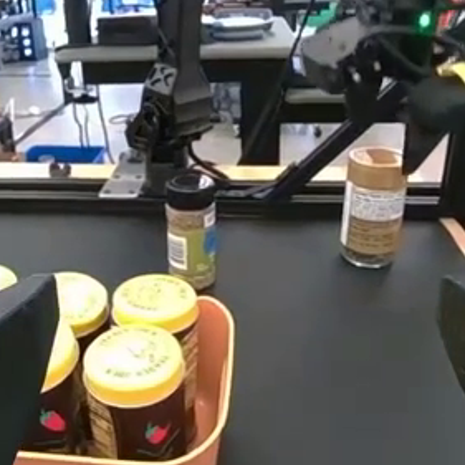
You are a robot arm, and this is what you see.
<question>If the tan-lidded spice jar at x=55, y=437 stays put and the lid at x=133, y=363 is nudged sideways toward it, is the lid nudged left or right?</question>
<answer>Left</answer>
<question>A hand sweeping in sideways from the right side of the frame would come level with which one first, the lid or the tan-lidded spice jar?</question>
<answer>The lid</answer>
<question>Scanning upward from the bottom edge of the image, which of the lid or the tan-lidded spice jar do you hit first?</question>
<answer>The tan-lidded spice jar</answer>
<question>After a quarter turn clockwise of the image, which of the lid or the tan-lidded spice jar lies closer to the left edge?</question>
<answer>The tan-lidded spice jar</answer>
